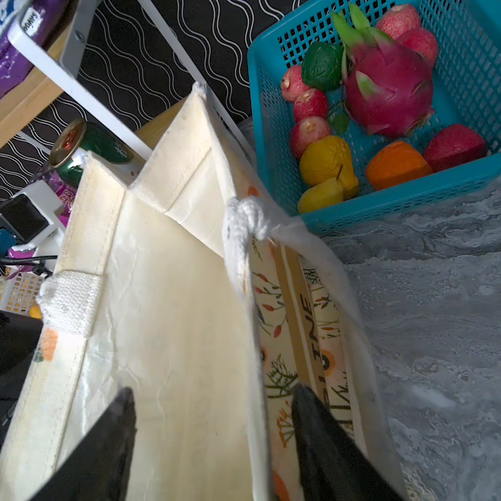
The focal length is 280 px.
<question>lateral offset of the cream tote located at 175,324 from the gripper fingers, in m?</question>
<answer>0.031 metres left</answer>
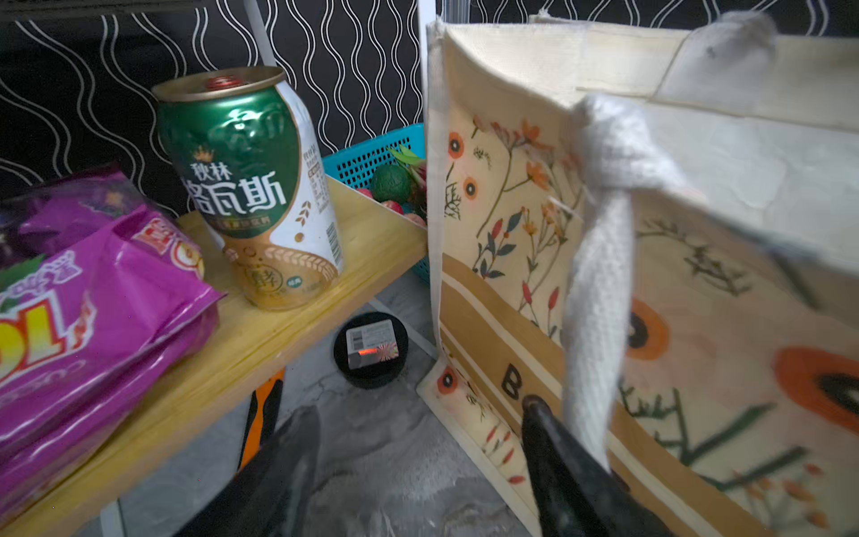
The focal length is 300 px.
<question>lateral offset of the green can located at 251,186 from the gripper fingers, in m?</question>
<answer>0.075 metres left</answer>
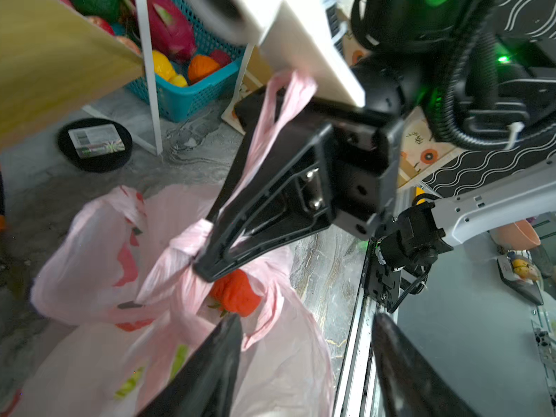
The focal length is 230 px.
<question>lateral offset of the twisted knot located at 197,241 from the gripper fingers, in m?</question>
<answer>0.050 metres left</answer>
